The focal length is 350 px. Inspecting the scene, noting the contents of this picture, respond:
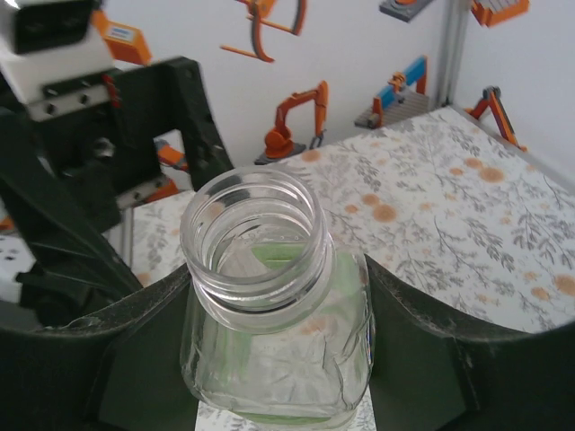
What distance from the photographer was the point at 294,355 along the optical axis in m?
0.12

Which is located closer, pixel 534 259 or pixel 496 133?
pixel 534 259

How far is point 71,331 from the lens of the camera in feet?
0.22

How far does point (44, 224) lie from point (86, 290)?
11.42 inches

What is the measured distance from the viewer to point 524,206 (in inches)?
21.51

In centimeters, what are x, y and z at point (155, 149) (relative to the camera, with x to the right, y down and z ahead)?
(-10.2, -4.9, 26.9)

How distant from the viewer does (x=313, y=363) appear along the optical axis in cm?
11.8

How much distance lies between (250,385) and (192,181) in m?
0.20

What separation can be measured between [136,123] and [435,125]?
652mm

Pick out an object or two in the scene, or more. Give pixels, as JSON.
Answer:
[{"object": "green bottle", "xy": [269, 269]}]

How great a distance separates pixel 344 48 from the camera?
27.15 inches

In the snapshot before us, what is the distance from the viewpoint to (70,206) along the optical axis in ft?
0.62

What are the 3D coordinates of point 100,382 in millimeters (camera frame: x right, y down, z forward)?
(-33, 29, 61)

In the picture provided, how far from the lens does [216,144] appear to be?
0.26 m

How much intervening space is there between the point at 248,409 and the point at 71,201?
0.15m

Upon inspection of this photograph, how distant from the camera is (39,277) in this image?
0.41 m

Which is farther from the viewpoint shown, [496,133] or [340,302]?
[496,133]

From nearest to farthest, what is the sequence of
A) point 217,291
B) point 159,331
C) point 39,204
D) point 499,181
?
point 159,331
point 217,291
point 39,204
point 499,181
